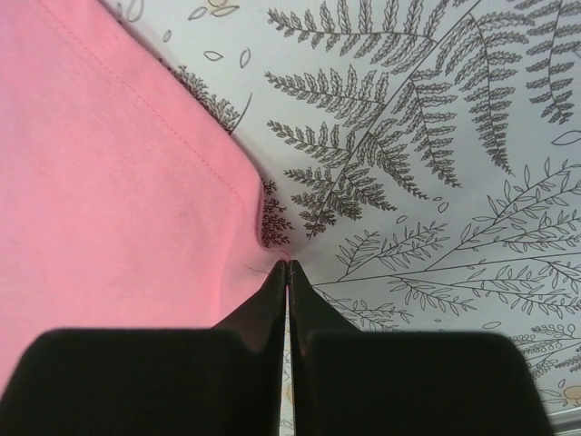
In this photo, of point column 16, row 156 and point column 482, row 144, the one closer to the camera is point column 482, row 144.
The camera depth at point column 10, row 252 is 8.3 inches.
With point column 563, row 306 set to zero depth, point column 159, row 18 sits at -1.0 inches.
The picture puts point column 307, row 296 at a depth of 4.0 inches.
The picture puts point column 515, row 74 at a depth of 4.5 inches.
